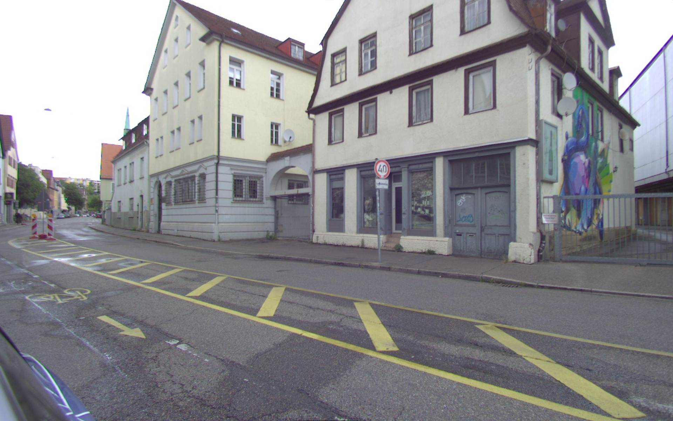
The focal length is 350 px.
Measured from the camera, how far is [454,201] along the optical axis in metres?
12.4

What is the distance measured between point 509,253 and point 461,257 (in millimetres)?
1481

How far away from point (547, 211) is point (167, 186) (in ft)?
75.4

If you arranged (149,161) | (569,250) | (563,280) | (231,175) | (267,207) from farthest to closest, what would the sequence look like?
(149,161), (267,207), (231,175), (569,250), (563,280)

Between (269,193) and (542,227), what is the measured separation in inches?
567

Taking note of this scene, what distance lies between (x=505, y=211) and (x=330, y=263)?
5.88m

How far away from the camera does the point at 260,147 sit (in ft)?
67.9

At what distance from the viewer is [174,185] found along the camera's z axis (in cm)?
2355

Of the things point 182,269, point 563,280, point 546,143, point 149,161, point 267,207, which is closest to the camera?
point 563,280

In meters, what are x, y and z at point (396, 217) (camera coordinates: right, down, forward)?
(2.79, 0.33, 14.81)

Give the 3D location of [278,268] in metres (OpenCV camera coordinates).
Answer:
(-1.55, 1.68, 10.20)

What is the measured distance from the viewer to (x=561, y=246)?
1055cm

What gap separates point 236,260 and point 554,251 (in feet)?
35.2

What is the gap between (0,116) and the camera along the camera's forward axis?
47503 millimetres

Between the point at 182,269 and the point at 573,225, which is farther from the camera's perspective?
the point at 573,225

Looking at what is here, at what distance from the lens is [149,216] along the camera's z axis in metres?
27.7

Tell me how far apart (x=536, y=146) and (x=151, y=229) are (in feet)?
85.1

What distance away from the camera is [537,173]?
10.8 meters

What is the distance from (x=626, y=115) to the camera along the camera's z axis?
1885 cm

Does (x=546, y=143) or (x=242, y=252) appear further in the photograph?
(x=242, y=252)

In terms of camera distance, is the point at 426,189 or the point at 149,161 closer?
the point at 426,189

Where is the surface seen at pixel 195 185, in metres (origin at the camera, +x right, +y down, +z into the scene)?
(-8.51, -1.47, 21.89)

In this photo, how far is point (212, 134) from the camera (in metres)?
19.0
